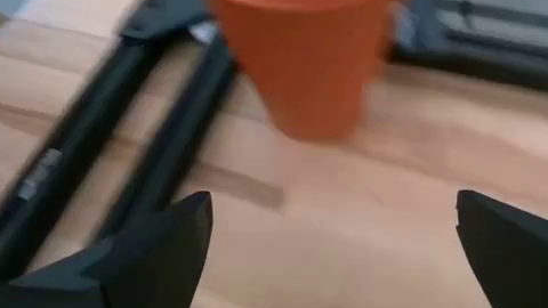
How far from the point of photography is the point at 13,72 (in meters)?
0.261

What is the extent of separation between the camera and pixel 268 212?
187 mm

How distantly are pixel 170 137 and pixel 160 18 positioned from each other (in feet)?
0.267

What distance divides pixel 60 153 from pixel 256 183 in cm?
10.3

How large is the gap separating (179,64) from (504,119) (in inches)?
7.69

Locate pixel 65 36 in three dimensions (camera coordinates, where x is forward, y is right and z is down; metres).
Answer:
(0.270, -0.146, -0.083)

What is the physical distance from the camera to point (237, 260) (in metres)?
0.179

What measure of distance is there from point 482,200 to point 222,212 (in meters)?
0.128

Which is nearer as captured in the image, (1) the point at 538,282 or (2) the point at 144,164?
(1) the point at 538,282

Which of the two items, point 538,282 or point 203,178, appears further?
point 203,178

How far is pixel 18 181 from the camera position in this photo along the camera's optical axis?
19.6cm

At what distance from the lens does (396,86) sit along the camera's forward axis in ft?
0.688

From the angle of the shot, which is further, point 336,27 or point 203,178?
point 203,178

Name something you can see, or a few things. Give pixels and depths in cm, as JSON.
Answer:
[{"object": "cup", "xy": [302, 29], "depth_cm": 11.5}]

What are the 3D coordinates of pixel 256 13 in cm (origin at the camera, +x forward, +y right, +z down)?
(11.1, -0.5, -4.2)

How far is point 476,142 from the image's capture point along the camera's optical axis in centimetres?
18.7

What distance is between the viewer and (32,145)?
0.756 ft

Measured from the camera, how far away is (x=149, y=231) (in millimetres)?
80
